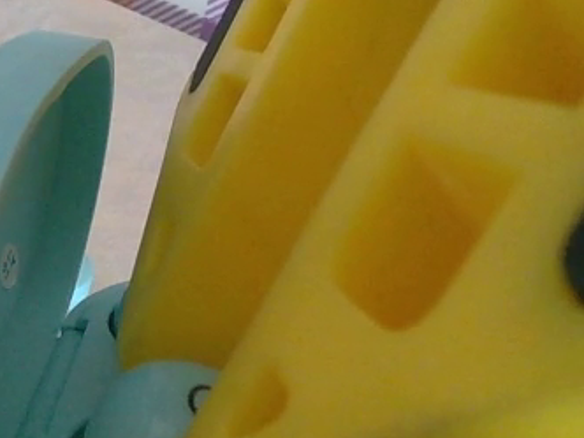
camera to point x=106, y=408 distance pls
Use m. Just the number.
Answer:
0.063
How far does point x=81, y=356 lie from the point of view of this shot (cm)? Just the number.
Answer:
7.7
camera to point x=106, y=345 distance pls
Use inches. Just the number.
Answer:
3.2
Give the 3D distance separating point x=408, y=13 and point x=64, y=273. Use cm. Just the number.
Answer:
5.5
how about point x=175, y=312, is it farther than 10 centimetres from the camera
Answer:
no
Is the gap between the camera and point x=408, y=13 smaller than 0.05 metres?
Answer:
no
